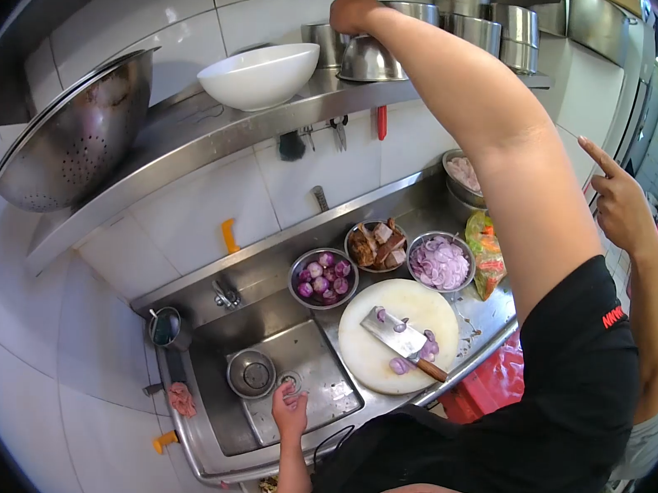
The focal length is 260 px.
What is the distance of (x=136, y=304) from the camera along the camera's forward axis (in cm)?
74.9

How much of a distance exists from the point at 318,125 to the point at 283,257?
0.543 m

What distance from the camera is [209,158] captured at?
0.951 feet

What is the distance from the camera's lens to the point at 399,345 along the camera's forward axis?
682 millimetres

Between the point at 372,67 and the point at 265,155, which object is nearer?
the point at 372,67

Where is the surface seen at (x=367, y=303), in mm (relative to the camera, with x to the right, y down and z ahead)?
(118, 175, 777)

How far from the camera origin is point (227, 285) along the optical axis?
87.5 centimetres

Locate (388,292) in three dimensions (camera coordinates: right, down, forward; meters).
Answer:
(0.184, 0.146, 0.787)

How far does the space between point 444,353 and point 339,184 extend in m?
0.627

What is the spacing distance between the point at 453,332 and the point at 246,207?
725mm

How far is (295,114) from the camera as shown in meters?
0.304

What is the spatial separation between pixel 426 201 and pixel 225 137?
3.120 feet

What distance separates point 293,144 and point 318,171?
143mm

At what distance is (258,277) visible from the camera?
95.5cm

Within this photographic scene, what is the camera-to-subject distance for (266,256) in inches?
38.30

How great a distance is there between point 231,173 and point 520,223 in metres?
0.664

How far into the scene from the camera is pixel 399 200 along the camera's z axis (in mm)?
1028

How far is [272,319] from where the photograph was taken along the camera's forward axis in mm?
1111

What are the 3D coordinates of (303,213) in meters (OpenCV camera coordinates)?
(-0.085, -0.112, 0.867)
